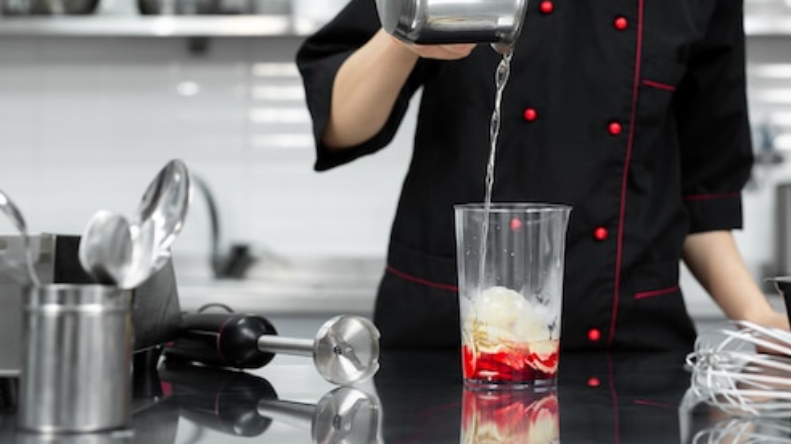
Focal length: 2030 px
Q1. Need depth of the stainless steel utensil holder at (x=76, y=359) from the camera.
a. 2.4 ft
b. 4.6 ft
A1. b. 4.6 ft

Q2. Need depth of the immersion blender at (x=262, y=343) from the camera.
a. 5.8 ft
b. 2.8 ft
A2. a. 5.8 ft

Q3. I'd like to know the width of the stainless steel utensil holder at (x=76, y=359).
a. 0.5 ft
b. 0.3 ft
A3. b. 0.3 ft

